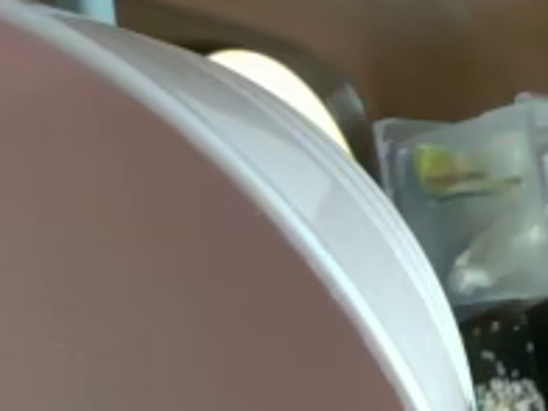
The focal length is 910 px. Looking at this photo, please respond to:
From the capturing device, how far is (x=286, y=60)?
0.523m

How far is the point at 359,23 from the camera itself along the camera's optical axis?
610 millimetres

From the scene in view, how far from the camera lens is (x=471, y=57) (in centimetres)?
78.8

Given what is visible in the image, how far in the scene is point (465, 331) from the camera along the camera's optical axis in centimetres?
64.9

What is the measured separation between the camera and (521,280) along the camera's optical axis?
0.639 meters

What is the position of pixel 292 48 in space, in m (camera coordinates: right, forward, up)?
(0.012, 0.531, 0.091)

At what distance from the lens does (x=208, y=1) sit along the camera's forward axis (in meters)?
0.473

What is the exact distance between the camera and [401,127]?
0.605 meters

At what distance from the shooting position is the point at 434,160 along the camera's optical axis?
612mm

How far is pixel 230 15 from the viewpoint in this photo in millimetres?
487

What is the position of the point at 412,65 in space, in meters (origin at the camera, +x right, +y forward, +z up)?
(0.104, 0.674, 0.105)
